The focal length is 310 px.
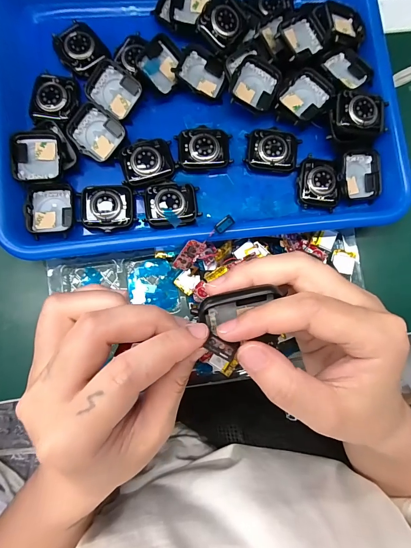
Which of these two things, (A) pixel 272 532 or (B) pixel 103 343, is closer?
(B) pixel 103 343

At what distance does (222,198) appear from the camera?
0.878ft

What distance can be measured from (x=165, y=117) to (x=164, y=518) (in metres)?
0.314

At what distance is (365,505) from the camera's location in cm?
23.5

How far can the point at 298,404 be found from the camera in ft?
0.453

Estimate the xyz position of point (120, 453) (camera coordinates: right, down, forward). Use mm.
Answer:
(-39, 83, 144)

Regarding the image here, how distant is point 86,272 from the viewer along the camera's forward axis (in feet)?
0.872

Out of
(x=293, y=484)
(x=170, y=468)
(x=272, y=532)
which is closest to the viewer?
(x=272, y=532)

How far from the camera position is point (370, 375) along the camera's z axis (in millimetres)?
148

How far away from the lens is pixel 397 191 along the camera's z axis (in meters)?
0.259

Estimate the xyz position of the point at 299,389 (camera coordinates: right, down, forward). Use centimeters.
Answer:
(4.2, 5.2, 13.8)

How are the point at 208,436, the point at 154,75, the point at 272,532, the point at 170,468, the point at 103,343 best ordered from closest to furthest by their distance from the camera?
the point at 103,343 < the point at 272,532 < the point at 154,75 < the point at 170,468 < the point at 208,436

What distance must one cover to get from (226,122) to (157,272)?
0.145 metres

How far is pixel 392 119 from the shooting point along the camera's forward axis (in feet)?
0.857

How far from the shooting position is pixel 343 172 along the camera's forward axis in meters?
0.258

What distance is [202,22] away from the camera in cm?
25.5

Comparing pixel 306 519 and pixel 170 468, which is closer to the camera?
pixel 306 519

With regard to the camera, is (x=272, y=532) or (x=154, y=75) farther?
(x=154, y=75)

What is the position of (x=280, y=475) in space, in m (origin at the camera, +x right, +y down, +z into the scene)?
(0.060, 0.160, 0.246)

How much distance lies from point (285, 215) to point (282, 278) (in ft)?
0.420

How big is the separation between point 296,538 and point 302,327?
15.0 centimetres

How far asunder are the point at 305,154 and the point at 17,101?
24.7cm

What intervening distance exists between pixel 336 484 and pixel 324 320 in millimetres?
207
